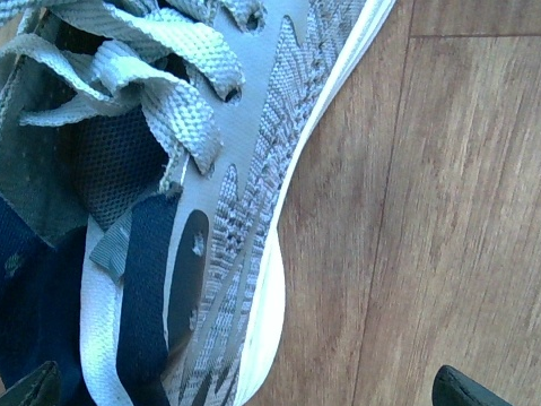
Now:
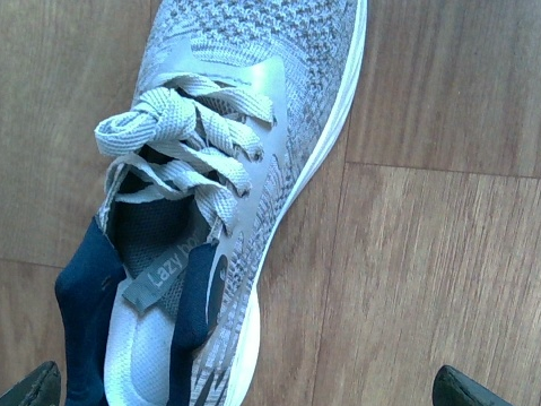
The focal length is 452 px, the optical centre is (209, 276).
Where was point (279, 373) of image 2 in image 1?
[313, 344]
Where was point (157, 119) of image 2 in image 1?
out of view
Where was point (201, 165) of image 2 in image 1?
[150, 46]
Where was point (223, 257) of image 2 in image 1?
[196, 214]
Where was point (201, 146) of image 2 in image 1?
[146, 7]
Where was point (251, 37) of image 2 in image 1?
out of view
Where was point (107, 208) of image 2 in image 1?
out of view
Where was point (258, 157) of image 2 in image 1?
[255, 23]
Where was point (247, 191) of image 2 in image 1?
[238, 89]
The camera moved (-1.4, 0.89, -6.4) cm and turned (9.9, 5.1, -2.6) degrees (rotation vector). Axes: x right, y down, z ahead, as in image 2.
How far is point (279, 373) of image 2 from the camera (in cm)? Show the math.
In image 1: (313, 344)
Lens distortion: small
Without the rotation = (313, 344) rotated by (-9.9, -5.1, 2.6) degrees = (270, 429)
Parallax in y = 429 - 373 = 56 px
Pixels from centre = 429 - 276 = 153 px
Depth = (focal length * move down - pixels from centre * move ahead) / parallax = (452 * 0.89 - 153 * (-6.4)) / 56 = (402.28 - (-979.2)) / 56 = 1381.48 / 56 = 24.7 cm
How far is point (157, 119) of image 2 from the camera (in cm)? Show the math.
In image 1: out of view, so can't triangulate
Estimated depth ~ 13.8 cm
